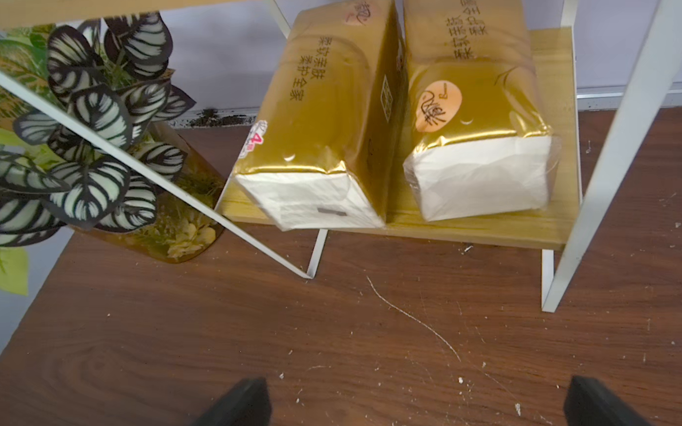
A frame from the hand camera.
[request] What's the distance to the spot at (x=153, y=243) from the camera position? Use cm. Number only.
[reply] 49.1
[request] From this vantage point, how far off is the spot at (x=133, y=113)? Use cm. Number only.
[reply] 32.1
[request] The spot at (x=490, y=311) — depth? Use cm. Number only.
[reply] 34.1
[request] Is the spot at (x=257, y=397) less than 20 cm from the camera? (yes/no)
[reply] yes
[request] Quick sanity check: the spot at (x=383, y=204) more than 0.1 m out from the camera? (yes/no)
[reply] yes
